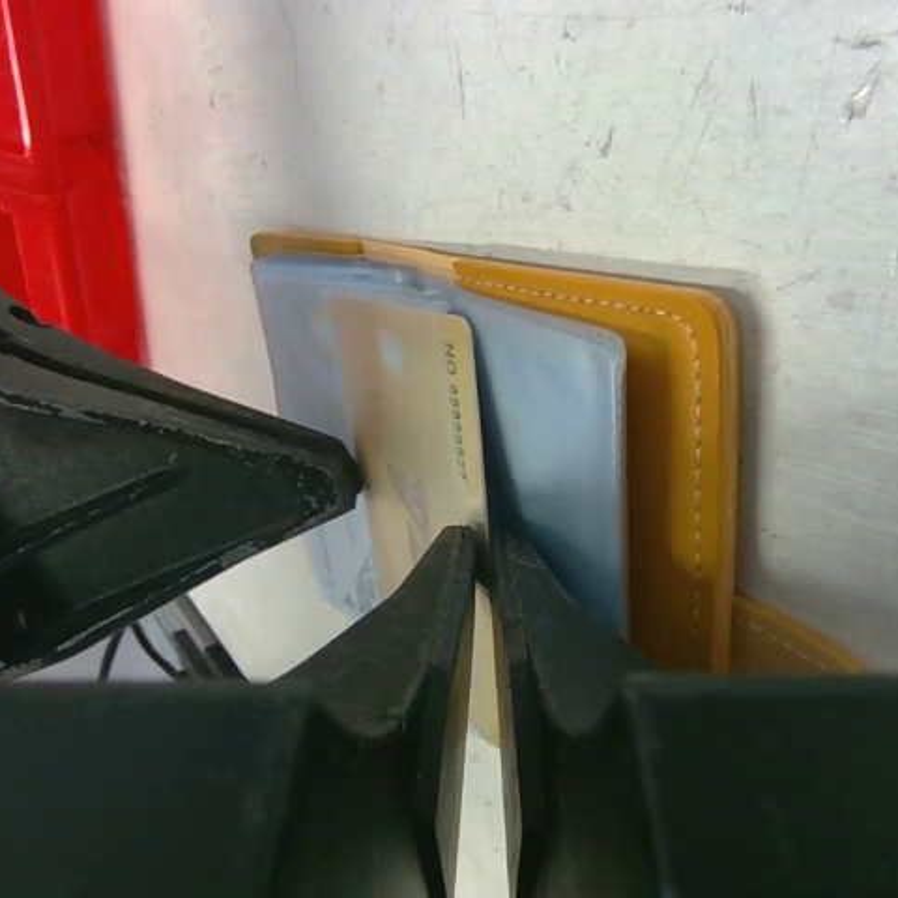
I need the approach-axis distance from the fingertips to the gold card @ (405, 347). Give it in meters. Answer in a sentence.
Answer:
Moving straight along its axis, the tool tip reaches the level of the gold card @ (405, 347) after 0.031 meters.
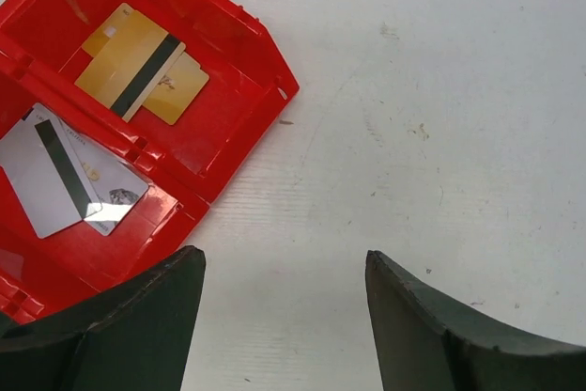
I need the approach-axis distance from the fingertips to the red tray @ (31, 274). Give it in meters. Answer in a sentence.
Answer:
Moving straight along its axis, the tool tip reaches the level of the red tray @ (31, 274) after 0.061 meters.
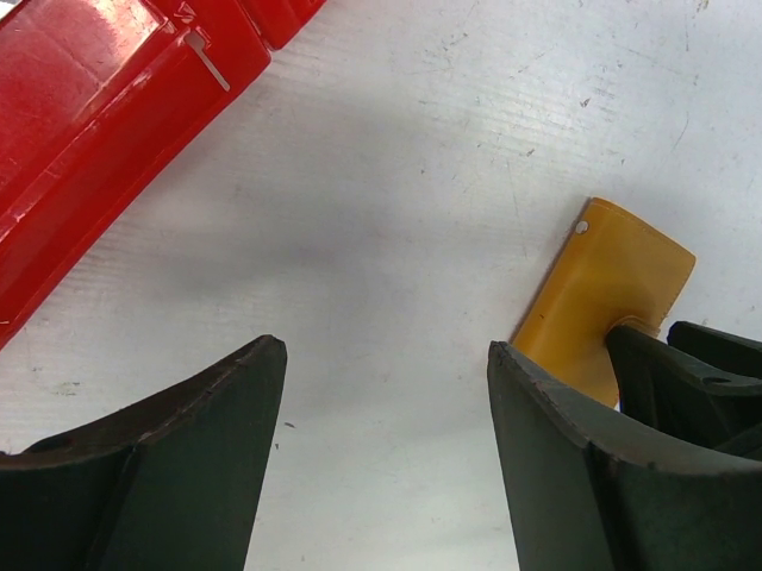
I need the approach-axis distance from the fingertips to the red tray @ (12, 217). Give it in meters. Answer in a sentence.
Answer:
Moving straight along its axis, the tool tip reaches the level of the red tray @ (12, 217) after 0.010 meters.
